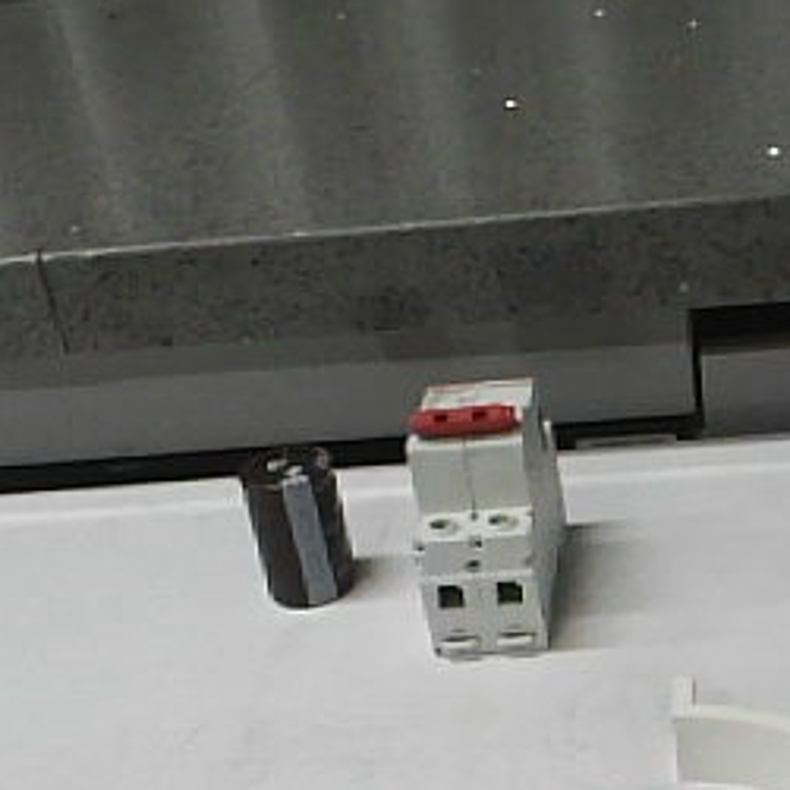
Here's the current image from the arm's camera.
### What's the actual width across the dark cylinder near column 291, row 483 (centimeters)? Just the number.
2.8

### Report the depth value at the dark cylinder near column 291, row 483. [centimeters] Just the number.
48.6

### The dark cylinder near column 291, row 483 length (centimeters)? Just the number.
5.0

